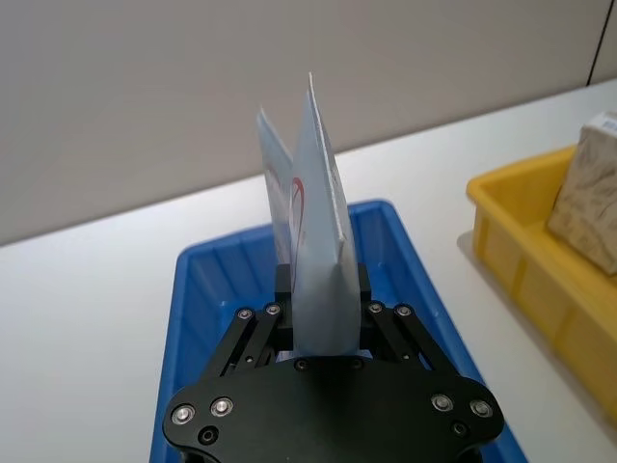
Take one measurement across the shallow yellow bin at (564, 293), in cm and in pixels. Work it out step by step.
True size ≈ 16.9 cm
Opposite edges: (512, 164), (584, 384)
Size in pixels = √((584 − 512)² + (384 − 164)²) = 231 px
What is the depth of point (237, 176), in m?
0.480
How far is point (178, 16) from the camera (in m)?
0.347
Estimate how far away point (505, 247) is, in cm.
28.7
